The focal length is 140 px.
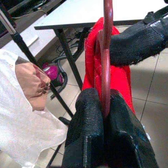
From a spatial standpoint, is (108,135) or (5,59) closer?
(108,135)

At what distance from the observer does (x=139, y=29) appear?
10.6 cm

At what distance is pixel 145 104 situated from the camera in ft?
3.19

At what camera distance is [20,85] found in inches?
16.79

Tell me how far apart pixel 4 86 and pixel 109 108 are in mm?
430

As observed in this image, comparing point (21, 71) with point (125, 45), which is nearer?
point (125, 45)

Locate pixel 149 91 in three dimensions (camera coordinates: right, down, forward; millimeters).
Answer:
(480, 59, 1023)

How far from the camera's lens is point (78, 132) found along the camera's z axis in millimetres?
60

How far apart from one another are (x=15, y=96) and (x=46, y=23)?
12.47 inches

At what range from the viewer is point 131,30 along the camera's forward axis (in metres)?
0.11

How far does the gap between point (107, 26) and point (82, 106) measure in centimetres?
4.0

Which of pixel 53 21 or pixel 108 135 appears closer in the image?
pixel 108 135

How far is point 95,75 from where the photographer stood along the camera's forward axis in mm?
124

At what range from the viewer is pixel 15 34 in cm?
49.5

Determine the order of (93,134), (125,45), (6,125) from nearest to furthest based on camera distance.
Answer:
1. (93,134)
2. (125,45)
3. (6,125)

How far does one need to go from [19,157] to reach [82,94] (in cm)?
68.7

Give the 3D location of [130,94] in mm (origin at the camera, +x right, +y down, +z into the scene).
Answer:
(44, 10, 133)

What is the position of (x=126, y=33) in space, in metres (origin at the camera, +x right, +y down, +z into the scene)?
(0.033, -0.039, 0.109)

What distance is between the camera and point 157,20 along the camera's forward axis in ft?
0.35

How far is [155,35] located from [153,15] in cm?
1.9

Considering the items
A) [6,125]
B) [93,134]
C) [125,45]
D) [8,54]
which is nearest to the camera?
[93,134]

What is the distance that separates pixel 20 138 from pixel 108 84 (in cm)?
62.1

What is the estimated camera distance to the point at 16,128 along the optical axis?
54.4 centimetres
